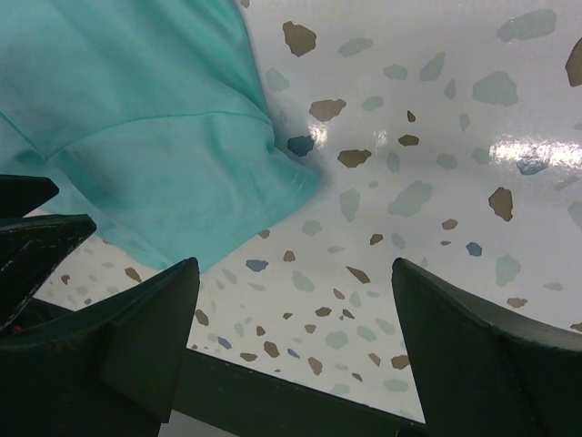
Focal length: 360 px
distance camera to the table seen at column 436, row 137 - 18.3 centimetres.
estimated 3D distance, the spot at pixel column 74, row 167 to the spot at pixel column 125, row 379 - 21.4 centimetres.
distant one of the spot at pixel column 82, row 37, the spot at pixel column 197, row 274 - The spot at pixel column 82, row 37.
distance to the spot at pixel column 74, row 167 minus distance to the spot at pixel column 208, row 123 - 4.9 centimetres.
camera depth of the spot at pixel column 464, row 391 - 8.6 centimetres.
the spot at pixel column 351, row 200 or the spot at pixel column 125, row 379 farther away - The spot at pixel column 351, row 200.
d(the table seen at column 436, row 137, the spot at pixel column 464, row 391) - 13.3 centimetres.
